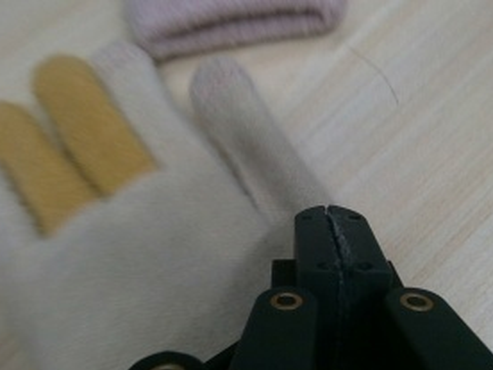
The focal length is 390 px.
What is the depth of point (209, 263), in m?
0.102
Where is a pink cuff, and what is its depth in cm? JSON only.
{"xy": [181, 27], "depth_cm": 13.3}
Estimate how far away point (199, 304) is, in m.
0.098
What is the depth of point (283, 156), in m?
0.112
